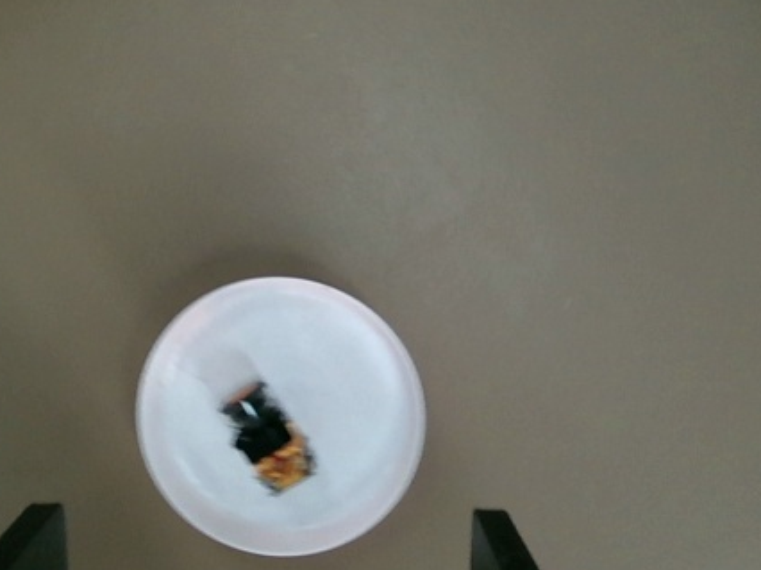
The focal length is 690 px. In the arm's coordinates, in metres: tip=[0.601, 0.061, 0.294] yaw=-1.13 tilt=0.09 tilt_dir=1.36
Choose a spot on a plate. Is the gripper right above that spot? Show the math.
Plate: pixel (342, 377)
Where the gripper would land: (330, 338)
Offset right in the picture ≈ 0.008 m
Offset up in the picture ≈ -0.026 m
Picture right, in the arm's axes = (cos(yaw), sin(yaw)) = (cos(-1.13), sin(-1.13)) = (0.427, -0.904)
Picture up, in the arm's axes = (-sin(yaw), cos(yaw)) = (0.904, 0.427)
Move = offset right × picture right + offset up × picture up = 0.008 × (0.427, -0.904) + (-0.026) × (0.904, 0.427) = (-0.020, -0.018) m
Goal = tip + move = (0.601, 0.061) + (-0.020, -0.018) = (0.581, 0.043) m
Distance to move = √((-0.020)² + (-0.018)²) = 0.027 m
Lined up (within 0.02 m)? 0.027 ≥ 0.02, so no
